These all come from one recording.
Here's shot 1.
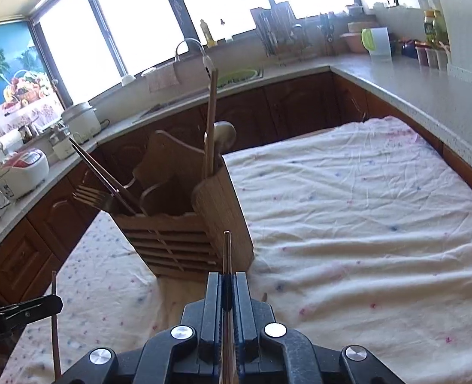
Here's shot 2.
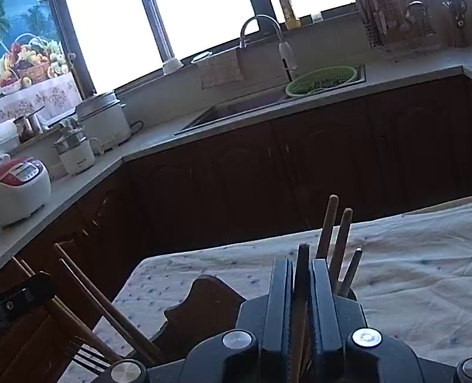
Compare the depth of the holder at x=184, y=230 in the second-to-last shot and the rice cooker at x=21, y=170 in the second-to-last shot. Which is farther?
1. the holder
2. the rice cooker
2
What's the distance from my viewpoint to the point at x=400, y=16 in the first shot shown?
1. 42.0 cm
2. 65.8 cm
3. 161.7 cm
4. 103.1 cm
4
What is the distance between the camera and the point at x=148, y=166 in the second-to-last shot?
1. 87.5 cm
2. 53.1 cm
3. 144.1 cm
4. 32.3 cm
4
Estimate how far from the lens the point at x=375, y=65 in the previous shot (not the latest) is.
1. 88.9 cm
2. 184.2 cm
1
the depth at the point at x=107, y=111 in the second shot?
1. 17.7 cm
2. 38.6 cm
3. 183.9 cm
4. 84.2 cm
3
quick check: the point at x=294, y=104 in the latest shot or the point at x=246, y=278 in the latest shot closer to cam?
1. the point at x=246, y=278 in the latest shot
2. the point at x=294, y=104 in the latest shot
1
